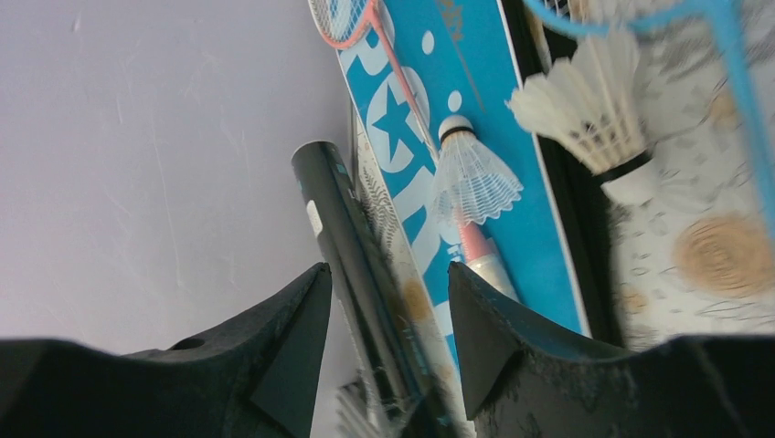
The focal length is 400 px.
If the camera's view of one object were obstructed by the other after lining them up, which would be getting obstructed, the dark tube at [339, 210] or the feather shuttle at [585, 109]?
the dark tube
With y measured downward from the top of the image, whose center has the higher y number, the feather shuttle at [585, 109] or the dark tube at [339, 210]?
the dark tube
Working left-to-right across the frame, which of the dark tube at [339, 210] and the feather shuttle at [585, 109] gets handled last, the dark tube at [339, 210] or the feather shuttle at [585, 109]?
the feather shuttle
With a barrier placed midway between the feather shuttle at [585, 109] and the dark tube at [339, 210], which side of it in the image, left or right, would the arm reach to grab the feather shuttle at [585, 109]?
right
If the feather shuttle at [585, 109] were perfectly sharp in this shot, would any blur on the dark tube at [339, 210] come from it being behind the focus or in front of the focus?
behind the focus
